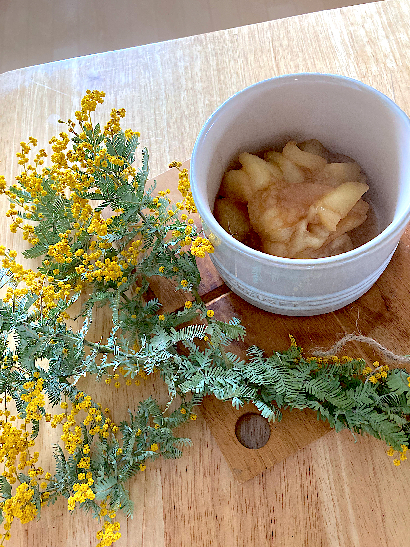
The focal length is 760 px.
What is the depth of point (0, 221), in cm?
41.7
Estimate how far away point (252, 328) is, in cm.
36.2
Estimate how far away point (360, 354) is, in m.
0.351
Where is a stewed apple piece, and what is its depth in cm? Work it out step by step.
Position in the image: (336, 204)
Opposite edges: (311, 222), (363, 184)
Size in the image = sqrt((363 - 311)**2 + (222 - 184)**2) = 64 px
Actual size ~ 2.8 cm
Depth = focal length * actual size / size in the image = 760 * 2.8 / 64 = 33.2 cm
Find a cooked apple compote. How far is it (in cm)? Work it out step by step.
Position in the image: (296, 202)
Opposite edges: (216, 199), (368, 206)
Size in the image = sqrt((368 - 216)**2 + (206 - 199)**2) = 152 px
Actual size ~ 6.9 cm
Depth = focal length * actual size / size in the image = 760 * 6.9 / 152 = 34.5 cm
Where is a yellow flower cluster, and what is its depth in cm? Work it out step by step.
Position in the image: (184, 188)
Opposite edges: (177, 161), (190, 212)
Size in the image = sqrt((190 - 177)**2 + (212 - 161)**2) = 53 px
Actual size ~ 2.4 cm
Depth = focal length * actual size / size in the image = 760 * 2.4 / 53 = 34.4 cm
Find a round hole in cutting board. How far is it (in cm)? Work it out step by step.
Position in the image: (252, 430)
Opposite edges: (241, 415), (264, 446)
Size in the image = sqrt((264 - 241)**2 + (446 - 415)**2) = 39 px
Actual size ~ 1.7 cm
Depth = focal length * actual size / size in the image = 760 * 1.7 / 39 = 33.1 cm
